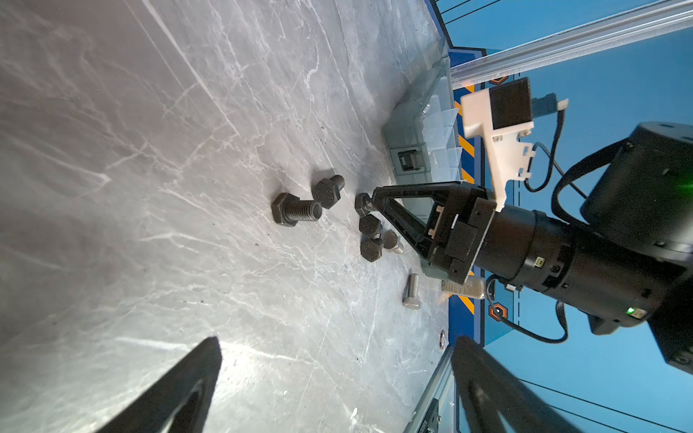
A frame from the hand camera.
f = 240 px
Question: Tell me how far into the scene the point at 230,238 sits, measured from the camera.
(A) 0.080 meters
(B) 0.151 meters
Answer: (B)

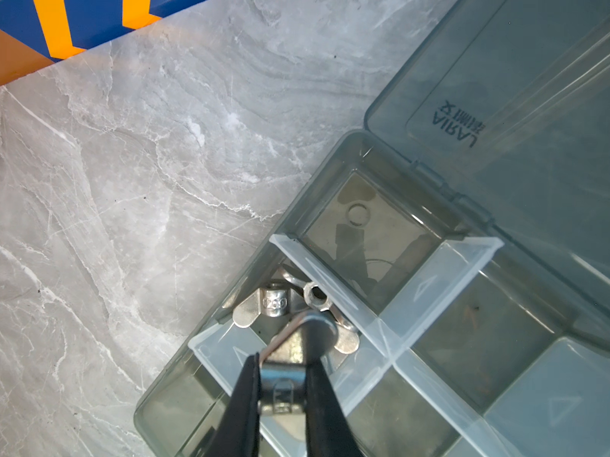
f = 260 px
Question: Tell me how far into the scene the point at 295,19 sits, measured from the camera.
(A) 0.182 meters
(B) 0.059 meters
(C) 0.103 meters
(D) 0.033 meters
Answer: (A)

